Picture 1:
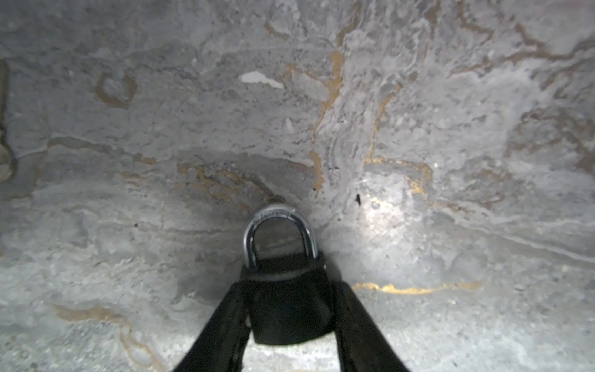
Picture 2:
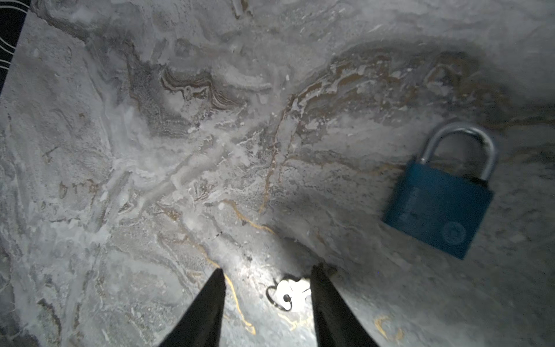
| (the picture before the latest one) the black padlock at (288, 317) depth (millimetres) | 86 |
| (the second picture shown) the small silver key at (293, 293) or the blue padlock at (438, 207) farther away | small silver key |
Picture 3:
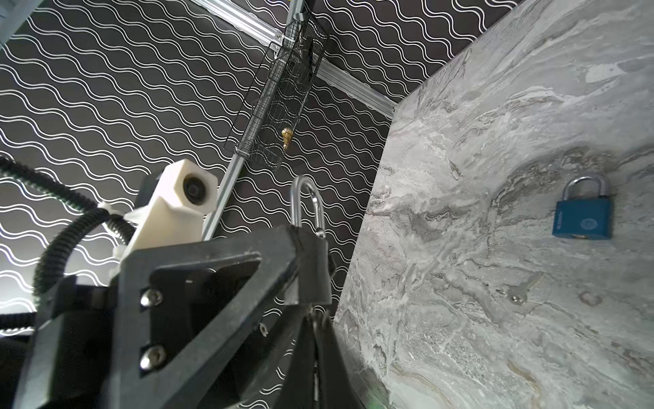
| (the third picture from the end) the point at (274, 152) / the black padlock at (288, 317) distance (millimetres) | 55 |
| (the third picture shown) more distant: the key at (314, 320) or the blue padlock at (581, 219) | blue padlock |
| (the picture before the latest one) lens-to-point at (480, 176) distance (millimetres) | 98 |
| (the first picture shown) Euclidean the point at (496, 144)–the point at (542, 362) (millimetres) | 96 |
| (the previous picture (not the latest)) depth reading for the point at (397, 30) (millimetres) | 119 |
